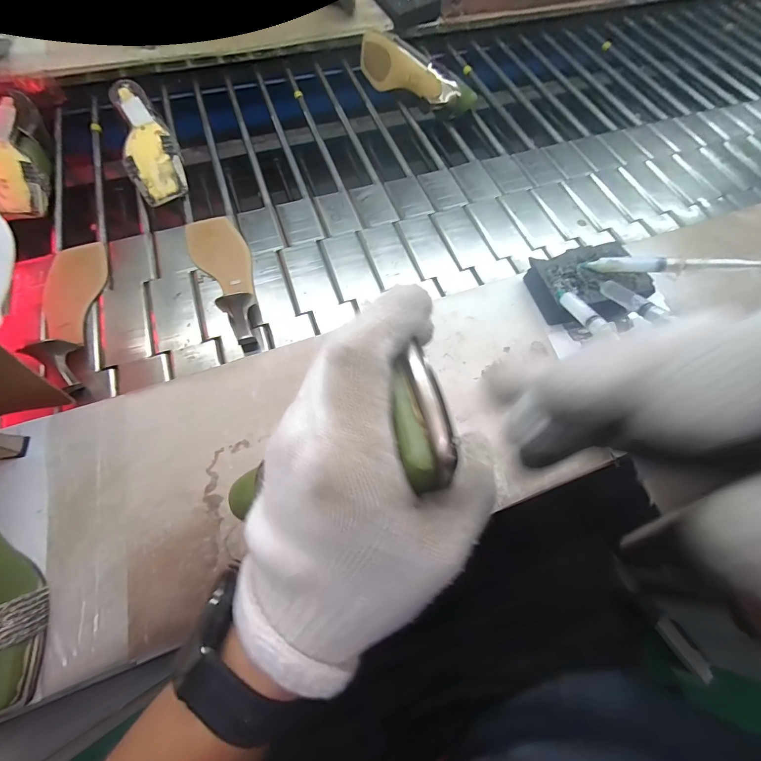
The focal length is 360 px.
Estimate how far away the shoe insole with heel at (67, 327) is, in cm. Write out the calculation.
Endpoints: (99, 241), (65, 391)
Real span ≈ 19.7 cm
Span in the image = √((99 − 65)² + (391 − 241)²) = 154 px
Depth = focal length × real span / span in the image = 360 × 19.7 / 154 = 46.1 cm
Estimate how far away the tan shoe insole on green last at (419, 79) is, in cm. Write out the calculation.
Endpoints: (362, 37), (472, 108)
Real span ≈ 25.5 cm
Span in the image = √((472 − 362)² + (108 − 37)²) = 131 px
Depth = focal length × real span / span in the image = 360 × 25.5 / 131 = 70.1 cm
